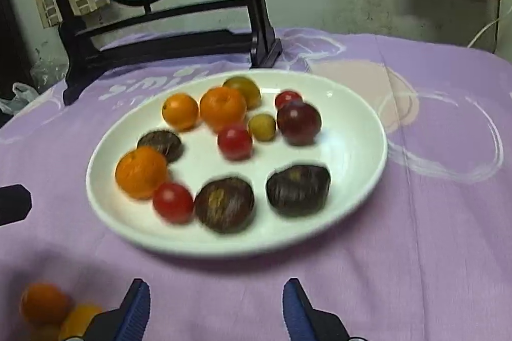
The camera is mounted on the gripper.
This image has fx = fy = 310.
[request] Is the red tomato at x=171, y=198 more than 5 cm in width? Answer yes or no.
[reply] no
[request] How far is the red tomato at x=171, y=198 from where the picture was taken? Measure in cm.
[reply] 21.1 cm, roughly.
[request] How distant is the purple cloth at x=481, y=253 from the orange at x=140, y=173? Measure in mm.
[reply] They're about 258 mm apart.
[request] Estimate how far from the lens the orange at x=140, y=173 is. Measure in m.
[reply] The orange at x=140, y=173 sits about 0.235 m away.
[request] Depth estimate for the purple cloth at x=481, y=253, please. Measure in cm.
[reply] Roughly 15.3 cm from the viewpoint.
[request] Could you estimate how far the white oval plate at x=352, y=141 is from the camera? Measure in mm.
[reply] The white oval plate at x=352, y=141 sits about 246 mm away.
